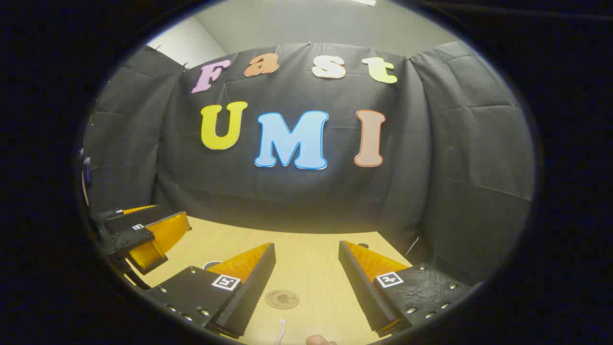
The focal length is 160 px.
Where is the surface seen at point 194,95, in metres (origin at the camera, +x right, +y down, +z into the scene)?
(-0.769, -0.628, 0.694)

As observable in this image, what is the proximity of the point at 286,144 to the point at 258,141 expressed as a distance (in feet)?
0.47

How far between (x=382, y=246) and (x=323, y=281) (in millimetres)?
328

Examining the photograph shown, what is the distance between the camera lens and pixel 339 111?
675 mm

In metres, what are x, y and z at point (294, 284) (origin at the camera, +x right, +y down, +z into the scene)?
(-0.036, 0.347, 0.338)

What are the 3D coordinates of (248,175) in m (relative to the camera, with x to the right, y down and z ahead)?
(-0.289, -0.009, 0.734)

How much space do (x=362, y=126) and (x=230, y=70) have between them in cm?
92.6

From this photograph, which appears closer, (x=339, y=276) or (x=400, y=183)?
(x=339, y=276)

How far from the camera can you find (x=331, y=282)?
0.35 meters

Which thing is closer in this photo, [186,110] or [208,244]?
[208,244]

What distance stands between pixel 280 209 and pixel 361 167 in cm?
45.1

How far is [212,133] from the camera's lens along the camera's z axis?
723 millimetres

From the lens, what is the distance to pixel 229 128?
0.72m

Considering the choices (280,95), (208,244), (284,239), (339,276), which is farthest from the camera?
(280,95)

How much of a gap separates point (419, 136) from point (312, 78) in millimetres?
645

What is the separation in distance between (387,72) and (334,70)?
331 mm

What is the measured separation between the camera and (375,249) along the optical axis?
0.52m

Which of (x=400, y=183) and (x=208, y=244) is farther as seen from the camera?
(x=400, y=183)

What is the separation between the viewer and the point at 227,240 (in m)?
0.53

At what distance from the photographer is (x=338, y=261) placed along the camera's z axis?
46.6 centimetres

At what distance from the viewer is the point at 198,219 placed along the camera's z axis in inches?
25.89

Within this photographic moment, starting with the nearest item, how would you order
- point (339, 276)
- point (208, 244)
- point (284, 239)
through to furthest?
1. point (339, 276)
2. point (208, 244)
3. point (284, 239)

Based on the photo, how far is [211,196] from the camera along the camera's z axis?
745 mm
